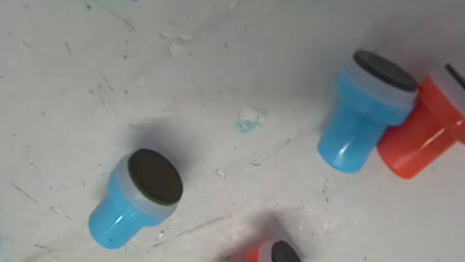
Question: Is the strip of image to the left of the blue stamp wider than the strip to its right?
Answer: no

Question: After spinning the image a half circle, would the blue stamp lie right or left of centre?
Answer: right

